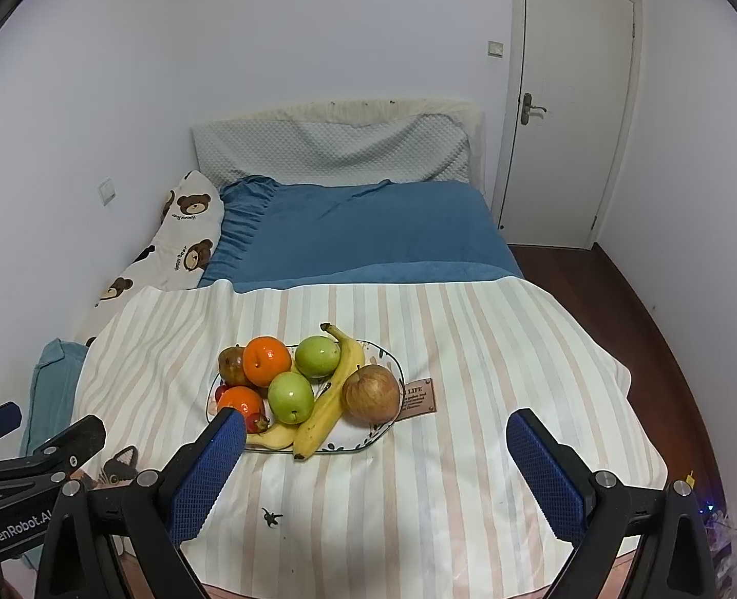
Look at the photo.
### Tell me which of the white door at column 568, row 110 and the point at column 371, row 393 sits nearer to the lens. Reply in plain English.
The point at column 371, row 393 is the nearer one.

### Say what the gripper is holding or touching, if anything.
The gripper's jaws are open and it isn't holding anything.

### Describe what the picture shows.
A bedroom seen from a robot gripper's camera, with assorted fruit on a plate resting on a striped cloth in front of a blue-covered bed.

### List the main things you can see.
Fruit, plate, striped cloth, bed, pillow, door, gripper jaws

